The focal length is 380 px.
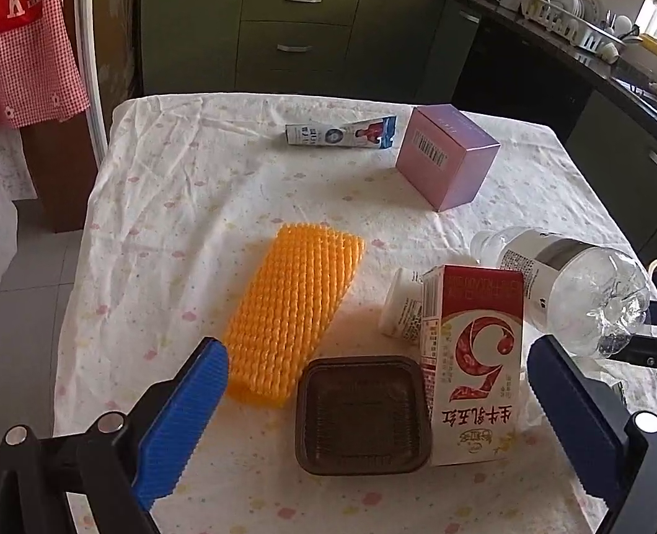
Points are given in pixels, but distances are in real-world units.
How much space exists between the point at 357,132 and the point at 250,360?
0.918 ft

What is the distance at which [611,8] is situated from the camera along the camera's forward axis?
3.263ft

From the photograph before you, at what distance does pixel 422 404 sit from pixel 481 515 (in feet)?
0.298

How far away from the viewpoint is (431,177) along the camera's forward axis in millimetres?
354

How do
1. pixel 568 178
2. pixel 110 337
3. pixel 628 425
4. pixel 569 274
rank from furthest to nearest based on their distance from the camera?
pixel 568 178, pixel 110 337, pixel 569 274, pixel 628 425

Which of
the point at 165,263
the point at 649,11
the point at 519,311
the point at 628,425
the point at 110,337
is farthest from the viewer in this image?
the point at 649,11

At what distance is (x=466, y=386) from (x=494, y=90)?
1.336 meters

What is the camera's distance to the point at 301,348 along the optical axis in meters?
0.214

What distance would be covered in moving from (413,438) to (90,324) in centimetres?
22.6

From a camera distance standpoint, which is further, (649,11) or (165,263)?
(649,11)

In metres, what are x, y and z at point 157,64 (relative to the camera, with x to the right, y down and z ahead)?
(-0.710, -0.780, 1.258)

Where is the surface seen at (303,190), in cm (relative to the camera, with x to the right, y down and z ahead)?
(-2.4, -7.1, 35.3)

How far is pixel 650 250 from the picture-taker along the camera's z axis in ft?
2.379

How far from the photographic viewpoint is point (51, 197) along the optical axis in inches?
37.87

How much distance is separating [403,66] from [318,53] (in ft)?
1.344

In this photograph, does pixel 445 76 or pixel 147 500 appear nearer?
pixel 147 500

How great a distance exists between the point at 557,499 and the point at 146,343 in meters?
0.299

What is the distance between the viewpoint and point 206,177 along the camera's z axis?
0.344m

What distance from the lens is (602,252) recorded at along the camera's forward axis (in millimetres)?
170

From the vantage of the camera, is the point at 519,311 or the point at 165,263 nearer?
the point at 519,311

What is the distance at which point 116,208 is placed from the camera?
30.2 centimetres

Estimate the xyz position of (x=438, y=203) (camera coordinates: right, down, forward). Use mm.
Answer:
(107, -62, 358)

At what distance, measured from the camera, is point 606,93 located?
0.756 metres
